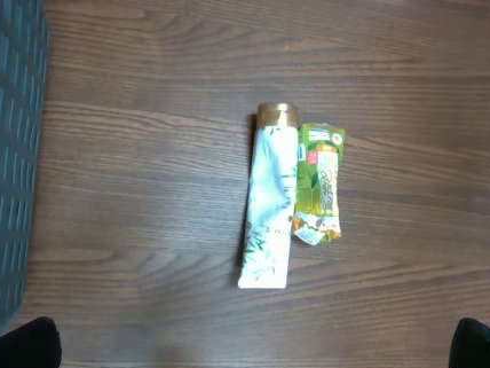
Prompt: How broad is the green packet at (317, 229), in inches? Tell me briefly.
Response: Something like 1.7in.

Prompt: From the image, estimate how long the green packet at (317, 229) really is. (in inches) Tell me briefly.
Response: Best guess, 5.5in.

Prompt: What's the camera depth reading for the green packet at (317, 229), in inches? Tell me briefly.
Response: That's 16.5in.

